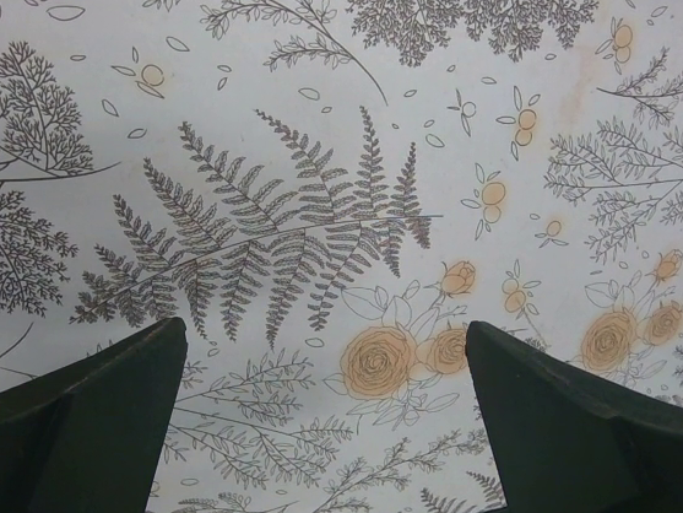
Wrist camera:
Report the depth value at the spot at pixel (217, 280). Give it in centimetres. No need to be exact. ~20 centimetres
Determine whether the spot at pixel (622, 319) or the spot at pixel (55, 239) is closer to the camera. the spot at pixel (55, 239)
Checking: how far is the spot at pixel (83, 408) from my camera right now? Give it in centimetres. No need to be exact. ~9 centimetres
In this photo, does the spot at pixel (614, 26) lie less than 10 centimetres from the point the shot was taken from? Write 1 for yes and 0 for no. 0
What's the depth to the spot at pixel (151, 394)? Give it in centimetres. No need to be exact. ~12 centimetres
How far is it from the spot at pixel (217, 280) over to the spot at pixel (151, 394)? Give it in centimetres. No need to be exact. ~8 centimetres
